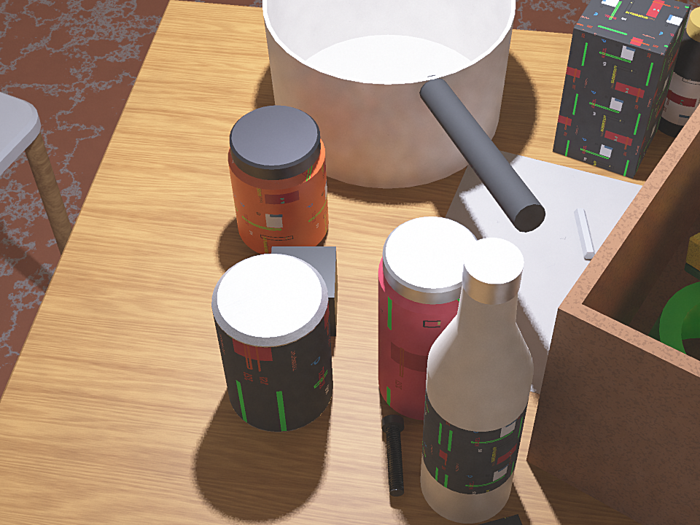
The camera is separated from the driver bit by 33.7 inches.
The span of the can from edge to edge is 2.8 inches.
